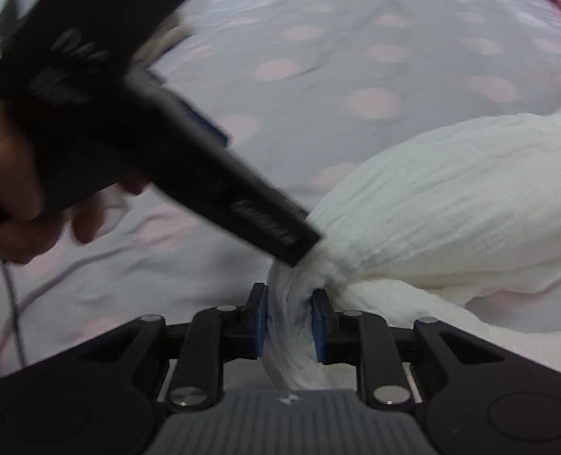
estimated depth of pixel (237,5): 74.9 centimetres.
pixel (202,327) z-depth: 8.8 centimetres.
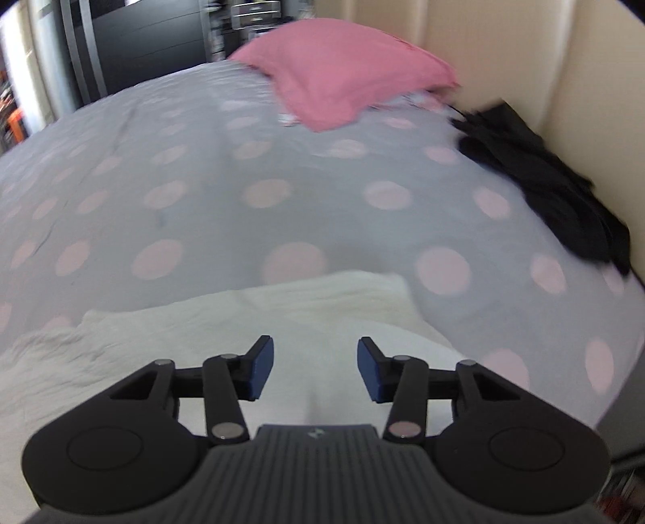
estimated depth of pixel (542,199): 42.0 centimetres.
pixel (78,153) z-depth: 62.7 centimetres.
